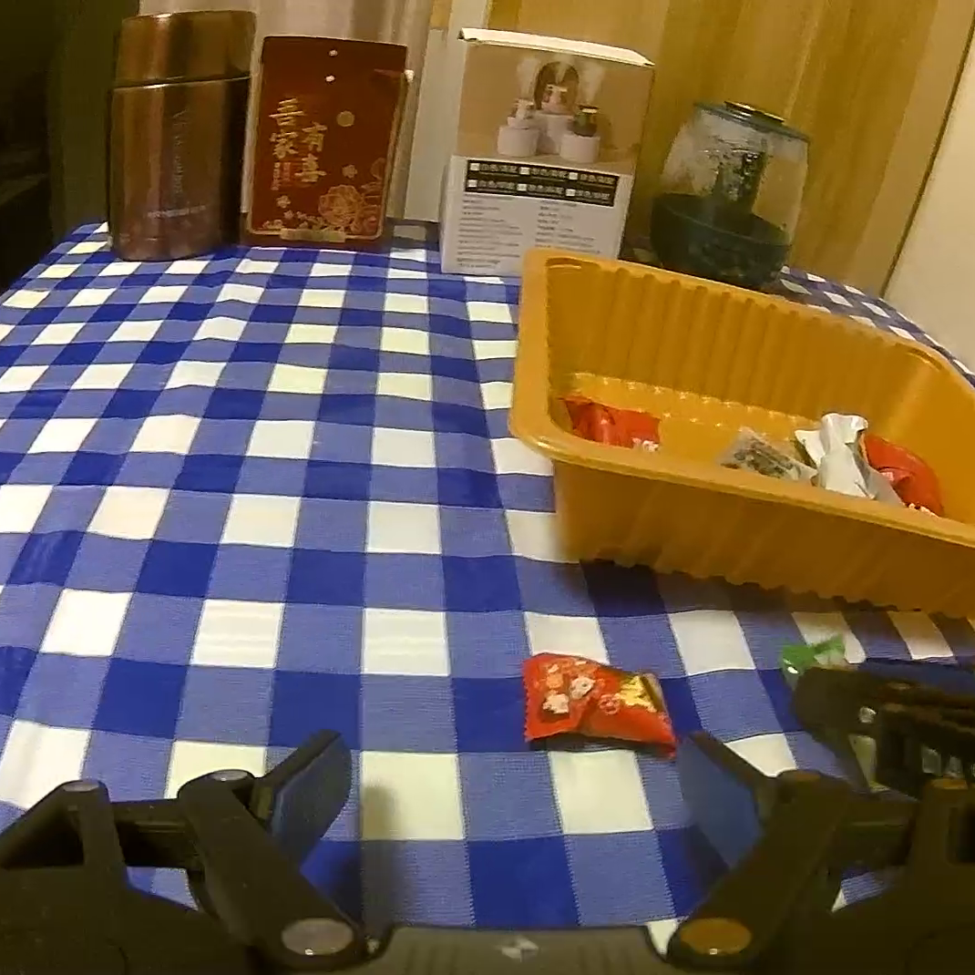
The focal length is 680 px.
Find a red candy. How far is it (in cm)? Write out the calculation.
Pixel: (578, 697)
Opposite edges: (525, 695), (665, 710)
Apparent size = √((665 - 525)² + (710 - 695)²) = 141 px
Actual size ≈ 4.2 cm
Depth = focal length × actual size / apparent size = 680 × 4.2 / 141 = 20.3 cm
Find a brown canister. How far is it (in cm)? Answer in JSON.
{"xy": [182, 67], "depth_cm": 32.7}
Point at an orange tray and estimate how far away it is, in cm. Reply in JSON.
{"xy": [719, 359], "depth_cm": 36.4}
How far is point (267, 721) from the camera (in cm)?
18.4
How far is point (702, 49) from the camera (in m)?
0.46
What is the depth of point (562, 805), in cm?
18.3
